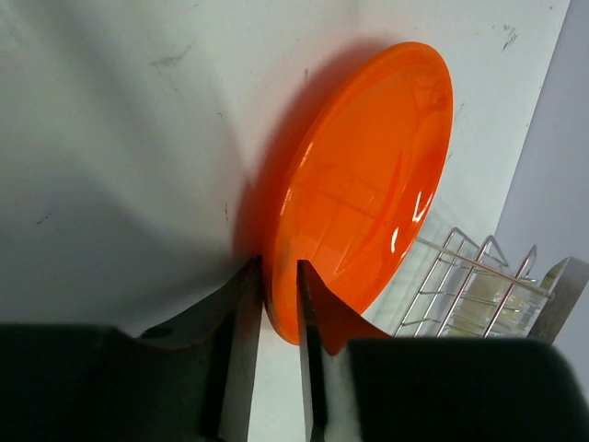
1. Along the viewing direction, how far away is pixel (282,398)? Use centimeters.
About 23.0 cm.
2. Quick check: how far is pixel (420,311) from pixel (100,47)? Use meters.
About 0.431 m.
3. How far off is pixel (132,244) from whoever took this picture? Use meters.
About 0.102 m.
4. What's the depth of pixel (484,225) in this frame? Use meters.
About 0.548 m.
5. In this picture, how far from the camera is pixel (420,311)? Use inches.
About 17.1 in.
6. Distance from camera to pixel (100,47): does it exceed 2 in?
Yes.
